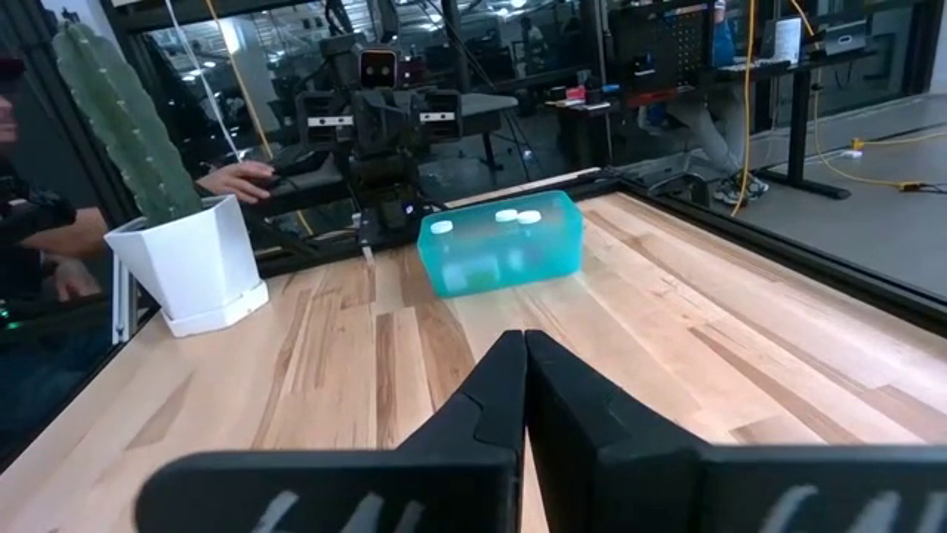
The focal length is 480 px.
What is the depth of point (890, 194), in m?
2.59
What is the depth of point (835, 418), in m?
0.28
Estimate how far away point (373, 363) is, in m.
0.44
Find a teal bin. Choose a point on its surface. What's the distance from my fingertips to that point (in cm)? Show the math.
Where the fingertips would meet: pixel (529, 348), depth ~ 10.9 cm
Teal bin: pixel (497, 245), depth ~ 51.0 cm
Forward = object depth - fingertip depth = 51.0 - 10.9 = 40.1 cm
Right of the fingertips ~ 0.5 cm
Down from the fingertips ~ -4.2 cm
Straight-line distance = sqrt(forward**2 + right**2 + down**2) = sqrt(40.1**2 + 0.5**2 + (-4.2)**2) = 40.3 cm
